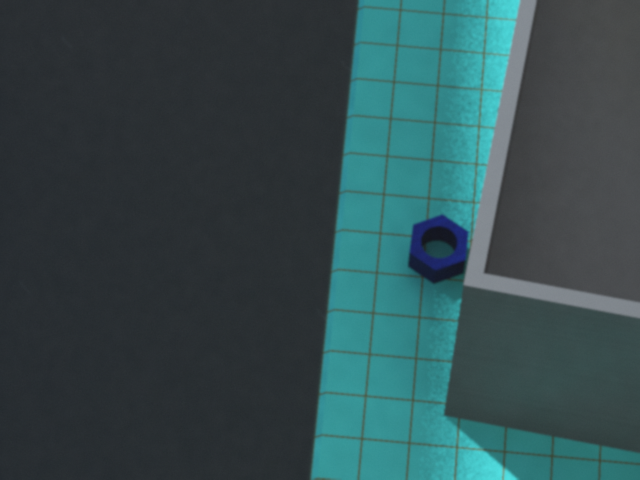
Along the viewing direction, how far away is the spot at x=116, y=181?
approximately 168.3 cm

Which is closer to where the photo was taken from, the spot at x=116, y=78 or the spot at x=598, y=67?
the spot at x=598, y=67

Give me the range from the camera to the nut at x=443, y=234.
approximately 71.8 cm

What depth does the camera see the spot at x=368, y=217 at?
approximately 72.5 cm

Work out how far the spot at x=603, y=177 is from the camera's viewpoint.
approximately 73.0 cm

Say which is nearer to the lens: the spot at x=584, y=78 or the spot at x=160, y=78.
the spot at x=584, y=78

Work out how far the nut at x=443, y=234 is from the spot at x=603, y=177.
approximately 5.1 cm

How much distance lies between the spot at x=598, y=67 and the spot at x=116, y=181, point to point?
approximately 95.9 cm

